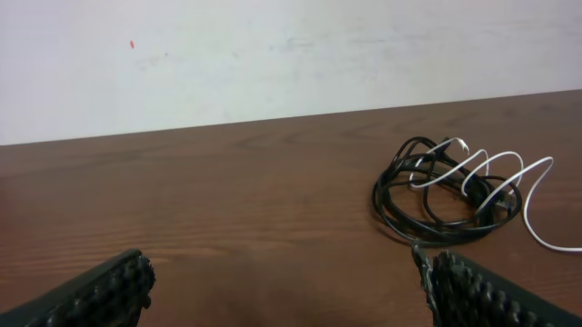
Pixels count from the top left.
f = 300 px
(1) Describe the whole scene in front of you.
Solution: A brown wooden table stretches across the view, with a coiled black cable and a thin white cord lying together on its right side. Behind the table is a plain whitish surface, and two dark gripper fingers reach in from the bottom corners.
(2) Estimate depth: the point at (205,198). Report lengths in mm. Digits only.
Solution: 399
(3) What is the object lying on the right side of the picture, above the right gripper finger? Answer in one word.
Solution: Cable
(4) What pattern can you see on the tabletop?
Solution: Faint wood grain
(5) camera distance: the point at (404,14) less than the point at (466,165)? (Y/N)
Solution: N
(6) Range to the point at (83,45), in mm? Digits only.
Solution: 502
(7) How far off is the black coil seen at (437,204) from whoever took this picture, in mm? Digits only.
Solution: 363
